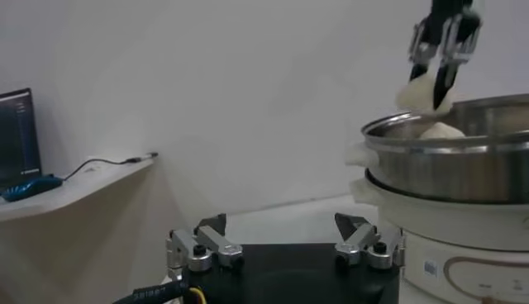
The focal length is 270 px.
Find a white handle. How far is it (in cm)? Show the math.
Pixel: (360, 156)
Edges: (345, 154), (377, 154)
Span in the image = 377 − 345 = 32 px
Physical span ≈ 4.5 cm
Distance from the camera = focal length × physical span ÷ span in the image = 270 × 4.5 ÷ 32 = 38.0 cm
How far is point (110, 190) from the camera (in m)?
0.80
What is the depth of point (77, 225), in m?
0.84
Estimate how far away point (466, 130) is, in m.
0.48
